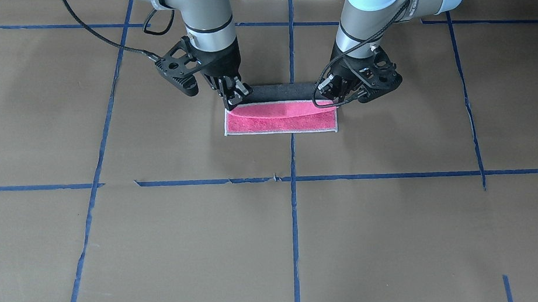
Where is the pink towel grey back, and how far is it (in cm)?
(270, 109), 87.1 cm
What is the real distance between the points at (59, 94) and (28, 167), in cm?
17.1
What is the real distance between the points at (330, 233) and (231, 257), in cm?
19.5
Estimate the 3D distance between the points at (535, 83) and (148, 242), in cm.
92.0
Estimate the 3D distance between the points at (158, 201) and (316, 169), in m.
0.323
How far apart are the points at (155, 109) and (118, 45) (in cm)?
18.9
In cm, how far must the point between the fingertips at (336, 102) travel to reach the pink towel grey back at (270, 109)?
14.3
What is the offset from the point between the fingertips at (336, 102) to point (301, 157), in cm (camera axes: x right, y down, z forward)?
-7.3, 11.5, -0.8
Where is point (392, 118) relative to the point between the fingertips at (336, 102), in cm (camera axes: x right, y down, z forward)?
12.8, 3.2, 4.2
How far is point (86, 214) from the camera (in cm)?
78.4
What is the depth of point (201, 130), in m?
0.872
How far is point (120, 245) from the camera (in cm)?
76.6
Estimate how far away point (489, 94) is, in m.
0.934
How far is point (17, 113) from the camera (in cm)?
86.6
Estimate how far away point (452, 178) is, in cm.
84.6
